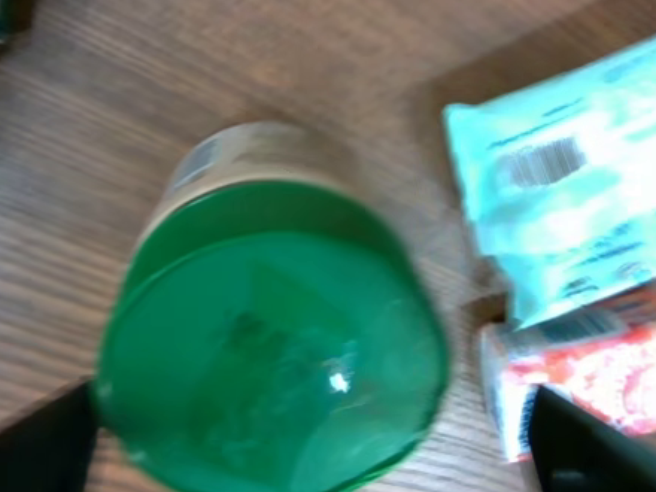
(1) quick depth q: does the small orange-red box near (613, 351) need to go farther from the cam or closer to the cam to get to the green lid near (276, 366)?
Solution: Closer
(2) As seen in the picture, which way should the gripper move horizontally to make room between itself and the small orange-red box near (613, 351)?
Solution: Left
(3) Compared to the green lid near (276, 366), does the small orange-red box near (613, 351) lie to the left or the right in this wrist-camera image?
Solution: Right
